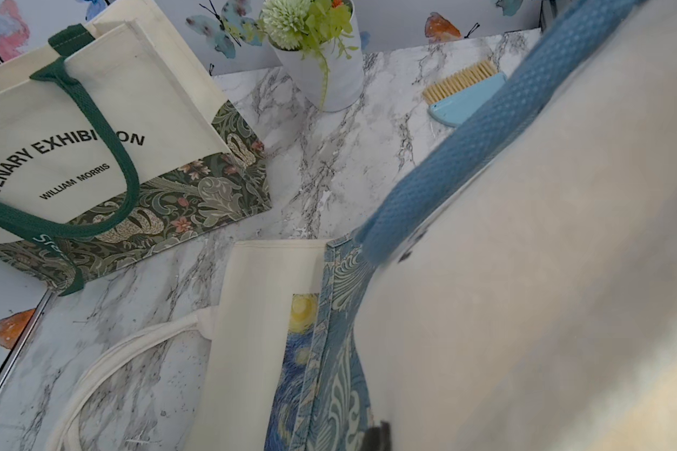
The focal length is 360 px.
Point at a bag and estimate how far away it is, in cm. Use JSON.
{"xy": [6, 170], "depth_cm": 36.9}
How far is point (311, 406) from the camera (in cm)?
36.4
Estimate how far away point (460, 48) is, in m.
0.593
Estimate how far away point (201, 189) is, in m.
0.468
